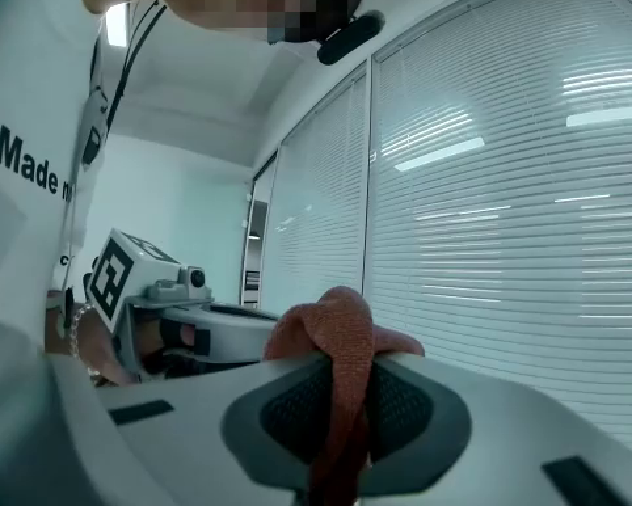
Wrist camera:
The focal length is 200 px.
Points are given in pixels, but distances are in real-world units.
Measured point to point, pixel x=298, y=156 and pixel x=443, y=209 are 1072 mm apart.
A straight line from pixel x=456, y=298 to pixel x=196, y=251 would be 2307 mm long.
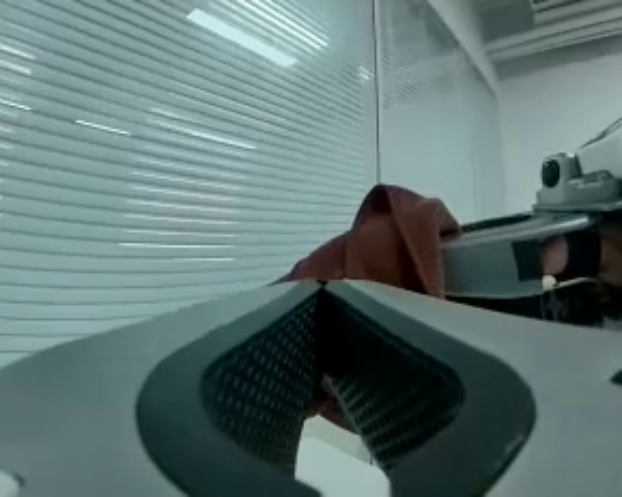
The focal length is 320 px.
Measured point to point, pixel x=179, y=282 and pixel x=199, y=52 are 392 mm apart.
A straight line from pixel x=117, y=46 to pixel x=285, y=231 would be 454 mm long.
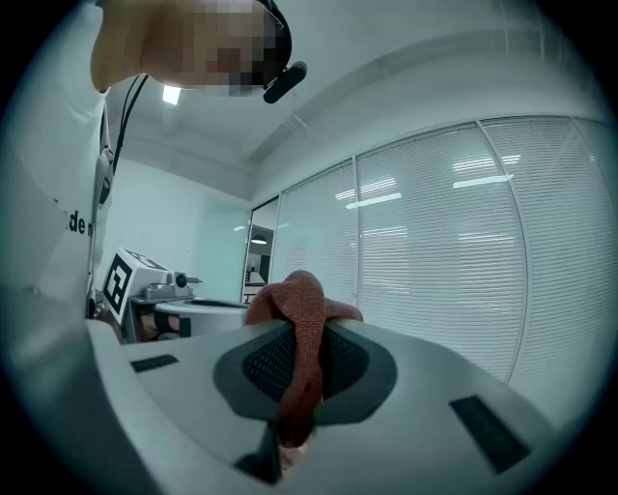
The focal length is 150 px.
Measured point to point, pixel x=240, y=211 and pixel x=334, y=159 are 1705 mm apart.
A straight line from pixel x=339, y=180 to pixel x=354, y=283 would be 899 mm long.
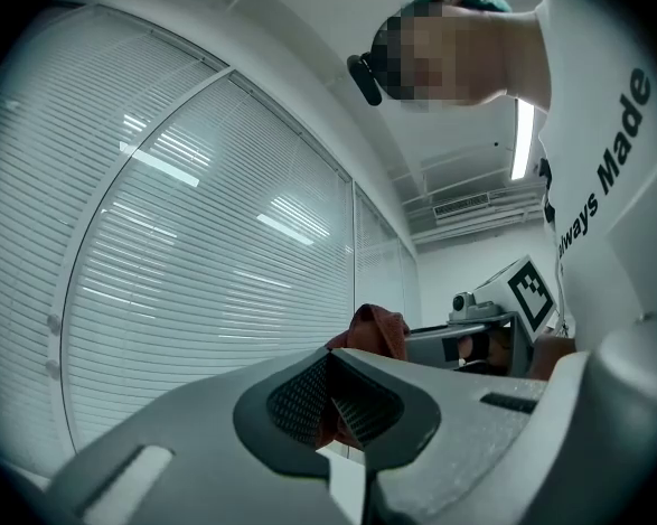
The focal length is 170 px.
Measured point to point, pixel x=255, y=336 and pixel x=268, y=166 are 655 mm apart.
A straight line from pixel x=478, y=214 to pixel x=466, y=225 would be 278 mm long.
